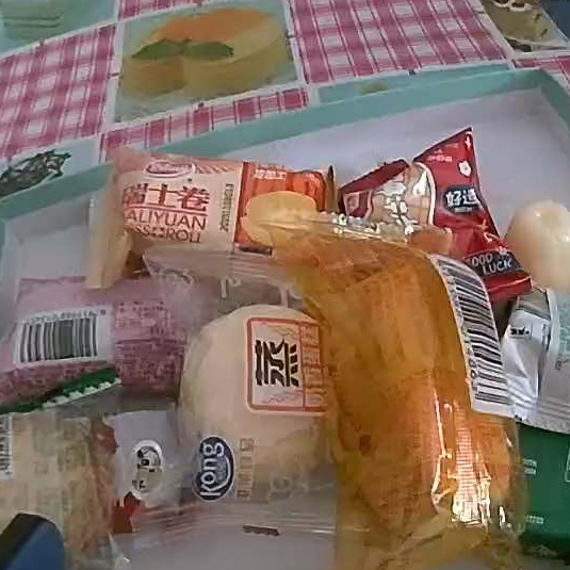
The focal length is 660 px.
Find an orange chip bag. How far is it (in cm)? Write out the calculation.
Position in the image: (411, 388)
Edge pixels: (381, 241), (431, 567)
Size in pixels = √((431 - 381)² + (567 - 241)²) = 330 px
Real size ≈ 8.9 cm
Depth = focal length · real size / size in pixels = 660 · 8.9 / 330 = 17.8 cm
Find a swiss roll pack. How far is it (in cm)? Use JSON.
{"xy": [204, 212], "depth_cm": 22.9}
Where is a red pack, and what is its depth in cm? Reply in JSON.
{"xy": [454, 207], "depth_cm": 25.4}
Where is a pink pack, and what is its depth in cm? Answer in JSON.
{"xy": [97, 340], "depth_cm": 22.6}
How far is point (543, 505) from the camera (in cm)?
19.1
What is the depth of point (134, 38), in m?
0.41
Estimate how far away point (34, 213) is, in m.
0.30
